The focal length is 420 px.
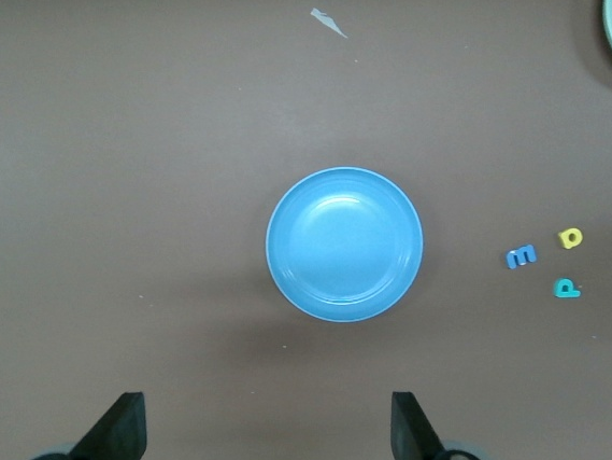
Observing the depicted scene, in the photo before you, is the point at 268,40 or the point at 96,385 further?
the point at 96,385

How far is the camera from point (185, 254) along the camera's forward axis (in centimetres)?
54.9

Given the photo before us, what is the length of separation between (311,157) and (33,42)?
378 millimetres

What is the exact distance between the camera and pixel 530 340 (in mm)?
569

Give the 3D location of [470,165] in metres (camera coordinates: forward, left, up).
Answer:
(0.544, -0.212, 0.083)

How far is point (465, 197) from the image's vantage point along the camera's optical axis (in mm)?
548

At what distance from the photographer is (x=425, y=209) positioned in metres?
0.548

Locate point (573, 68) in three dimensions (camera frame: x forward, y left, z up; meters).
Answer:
(0.535, -0.336, 0.203)

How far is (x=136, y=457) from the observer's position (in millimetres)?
137

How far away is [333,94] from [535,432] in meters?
0.543

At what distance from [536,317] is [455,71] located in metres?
0.342

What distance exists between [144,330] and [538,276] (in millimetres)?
537

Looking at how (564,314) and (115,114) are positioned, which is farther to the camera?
(564,314)

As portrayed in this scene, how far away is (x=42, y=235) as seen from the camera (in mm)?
543

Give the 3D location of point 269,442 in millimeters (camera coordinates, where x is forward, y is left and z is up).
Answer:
(577, 52, -300)

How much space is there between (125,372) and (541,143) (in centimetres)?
63.3

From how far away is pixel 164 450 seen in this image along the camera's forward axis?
0.576m

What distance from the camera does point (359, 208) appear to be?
1.768ft

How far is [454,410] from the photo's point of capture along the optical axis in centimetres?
57.7

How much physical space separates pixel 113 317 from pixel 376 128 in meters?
0.431
